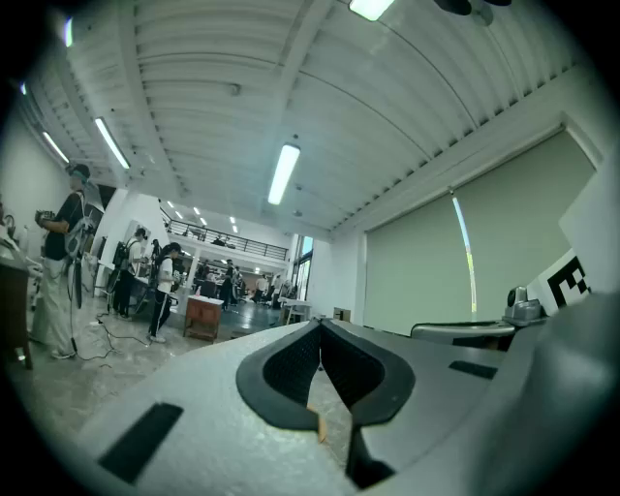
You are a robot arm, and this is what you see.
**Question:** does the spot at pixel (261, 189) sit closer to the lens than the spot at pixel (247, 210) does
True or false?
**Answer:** true

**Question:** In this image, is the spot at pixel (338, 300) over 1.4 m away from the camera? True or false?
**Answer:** true

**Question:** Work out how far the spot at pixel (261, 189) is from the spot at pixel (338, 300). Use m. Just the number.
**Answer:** 2.66

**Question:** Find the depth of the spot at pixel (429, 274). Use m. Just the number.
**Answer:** 1.59

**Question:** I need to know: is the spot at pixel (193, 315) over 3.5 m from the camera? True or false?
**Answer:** false

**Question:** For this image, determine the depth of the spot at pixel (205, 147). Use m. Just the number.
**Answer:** 1.59

